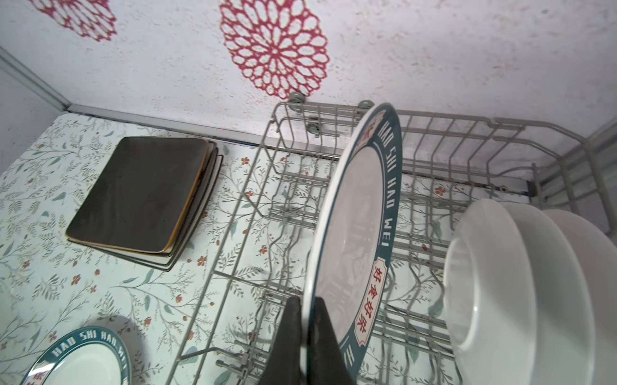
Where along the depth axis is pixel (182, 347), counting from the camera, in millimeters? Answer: around 267 mm
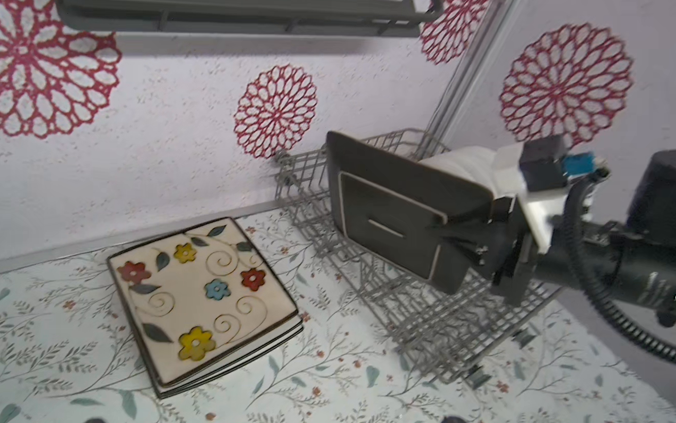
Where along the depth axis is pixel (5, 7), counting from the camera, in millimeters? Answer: around 326 mm
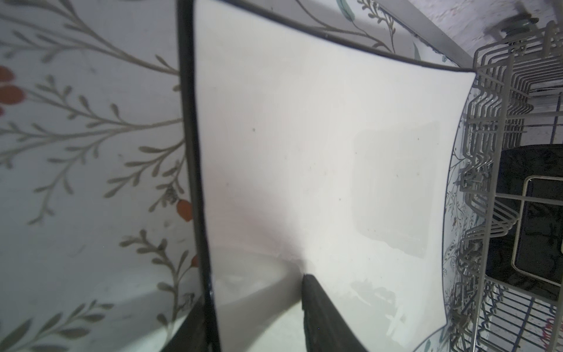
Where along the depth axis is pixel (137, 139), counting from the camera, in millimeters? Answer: around 76 mm
